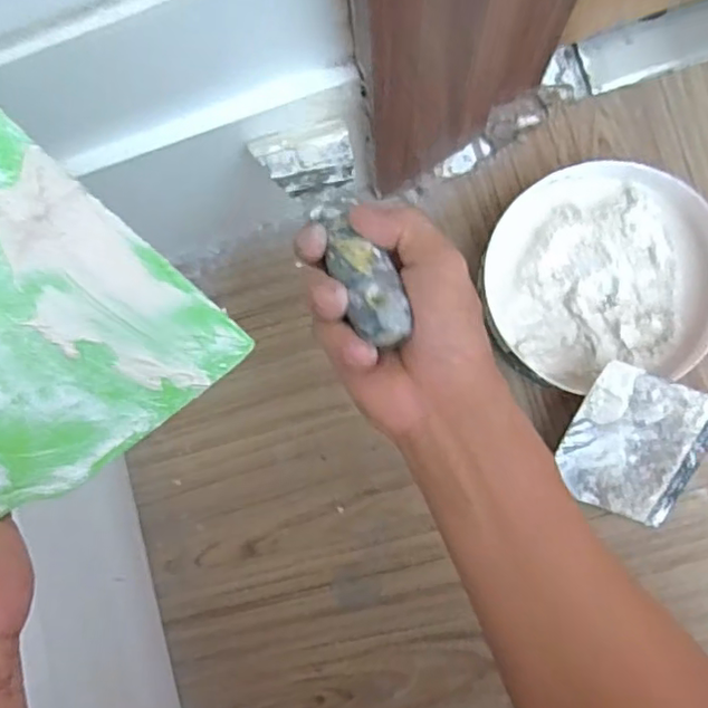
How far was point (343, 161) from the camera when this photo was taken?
417mm

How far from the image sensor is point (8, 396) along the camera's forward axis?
26.2cm

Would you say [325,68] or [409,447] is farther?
[325,68]

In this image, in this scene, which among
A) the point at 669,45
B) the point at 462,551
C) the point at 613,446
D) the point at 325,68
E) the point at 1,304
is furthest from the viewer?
the point at 669,45

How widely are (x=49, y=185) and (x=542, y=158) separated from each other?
435mm

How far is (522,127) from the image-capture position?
591 millimetres

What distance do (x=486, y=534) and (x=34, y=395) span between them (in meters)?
0.210

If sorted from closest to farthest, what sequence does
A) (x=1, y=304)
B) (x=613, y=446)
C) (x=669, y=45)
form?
(x=1, y=304), (x=613, y=446), (x=669, y=45)

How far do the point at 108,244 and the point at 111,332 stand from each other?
35 millimetres

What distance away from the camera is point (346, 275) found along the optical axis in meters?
0.339

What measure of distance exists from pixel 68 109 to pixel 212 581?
1.235ft

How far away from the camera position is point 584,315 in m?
0.559

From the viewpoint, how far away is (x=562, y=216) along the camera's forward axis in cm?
56.1

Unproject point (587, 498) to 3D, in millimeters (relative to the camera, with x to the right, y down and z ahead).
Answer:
(178, 112, 537)

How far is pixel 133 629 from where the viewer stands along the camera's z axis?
1.657ft

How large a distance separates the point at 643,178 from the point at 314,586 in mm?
413

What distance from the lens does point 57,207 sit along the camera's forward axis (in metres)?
0.258

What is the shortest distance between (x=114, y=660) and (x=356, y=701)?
200 millimetres

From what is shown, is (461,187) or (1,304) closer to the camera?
(1,304)

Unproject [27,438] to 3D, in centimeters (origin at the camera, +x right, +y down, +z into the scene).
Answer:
(-13.3, 3.4, 26.6)

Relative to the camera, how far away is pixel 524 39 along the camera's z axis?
1.572 ft

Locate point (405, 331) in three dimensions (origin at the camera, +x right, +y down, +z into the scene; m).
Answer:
(0.024, -0.010, 0.324)

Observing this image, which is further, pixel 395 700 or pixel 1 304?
pixel 395 700
